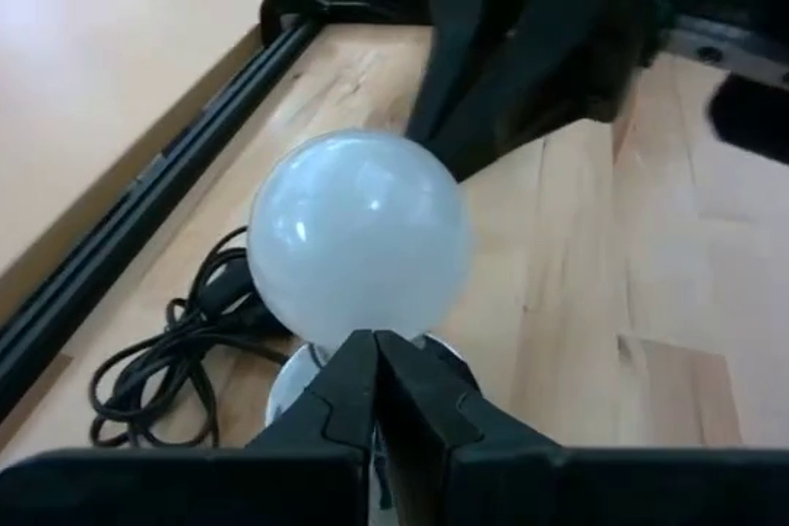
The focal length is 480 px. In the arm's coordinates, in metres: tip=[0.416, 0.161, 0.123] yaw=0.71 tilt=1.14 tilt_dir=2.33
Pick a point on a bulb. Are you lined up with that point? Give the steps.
Bulb: pixel (357, 233)
Where the gripper would land if lowered straight down: (388, 519)
Gap right in the picture ≈ -0.002 m
Gap up in the picture ≈ 0.022 m
Picture right, in the arm's axes = (cos(yaw), sin(yaw)) = (cos(0.71), sin(0.71)) = (0.758, 0.652)
Picture up, in the arm's axes = (-sin(yaw), cos(yaw)) = (-0.652, 0.758)
Move = gap right · picture right + gap up · picture up = -0.002 · (0.758, 0.652) + 0.022 · (-0.652, 0.758) = (-0.016, 0.015) m
Target = tip + move = (0.416, 0.161) + (-0.016, 0.015) = (0.400, 0.176) m
Distance to move = √((-0.016)² + 0.015²) = 0.022 m
Lined up (within 0.02 m)? 0.022 ≥ 0.02, so no
